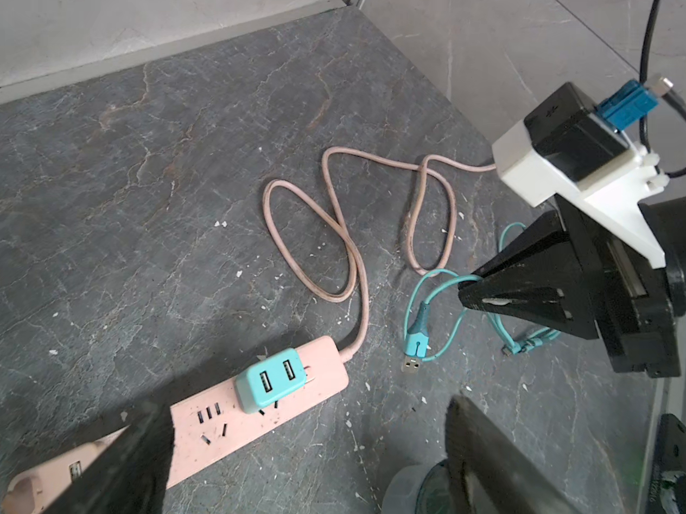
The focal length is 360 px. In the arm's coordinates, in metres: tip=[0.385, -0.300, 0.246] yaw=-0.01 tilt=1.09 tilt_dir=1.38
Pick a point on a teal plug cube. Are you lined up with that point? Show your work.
Teal plug cube: at (274, 377)
Spot straight below the gripper: (213, 459)
Offset right in the picture ≈ 0.030 m
Offset up in the picture ≈ 0.042 m
Picture right, in the arm's axes = (cos(yaw), sin(yaw)) = (cos(-0.01), sin(-0.01)) = (1.000, -0.010)
Picture up, in the arm's axes = (-sin(yaw), cos(yaw)) = (0.010, 1.000)
Move = offset right × picture right + offset up × picture up = 0.030 × (1.000, -0.010) + 0.042 × (0.010, 1.000) = (0.030, 0.042) m
Target = tip + move = (0.385, -0.300) + (0.030, 0.042) = (0.415, -0.258) m
Distance to move = √(0.030² + 0.042²) = 0.052 m
Lined up (within 0.02 m)? 0.052 ≥ 0.02, so no
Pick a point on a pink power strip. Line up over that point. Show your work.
Pink power strip: at (213, 425)
Spot straight below the gripper: (213, 459)
Offset right in the picture ≈ -0.002 m
Offset up in the picture ≈ 0.019 m
Picture right, in the arm's axes = (cos(yaw), sin(yaw)) = (cos(-0.01), sin(-0.01)) = (1.000, -0.010)
Picture up, in the arm's axes = (-sin(yaw), cos(yaw)) = (0.010, 1.000)
Move = offset right × picture right + offset up × picture up = -0.002 × (1.000, -0.010) + 0.019 × (0.010, 1.000) = (-0.002, 0.019) m
Target = tip + move = (0.385, -0.300) + (-0.002, 0.019) = (0.383, -0.281) m
Distance to move = √((-0.002)² + 0.019²) = 0.019 m
Lined up already (within 0.02 m)? 0.019 < 0.02, so yes
